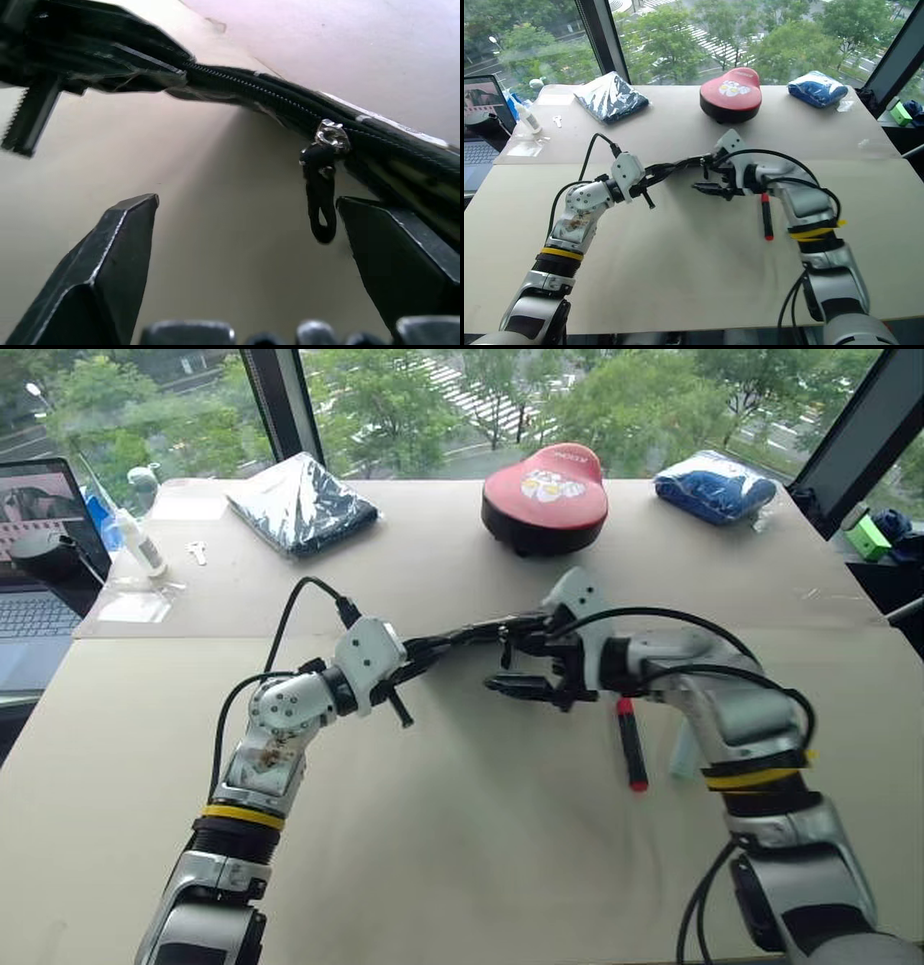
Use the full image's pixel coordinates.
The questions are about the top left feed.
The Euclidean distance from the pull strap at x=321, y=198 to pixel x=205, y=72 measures 7.2 cm.
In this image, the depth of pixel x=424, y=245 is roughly 6.3 cm.
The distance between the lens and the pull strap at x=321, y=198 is 9.6 cm.
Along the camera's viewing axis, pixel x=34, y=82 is 13.6 cm out.
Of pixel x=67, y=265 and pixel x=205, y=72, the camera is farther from pixel x=205, y=72.
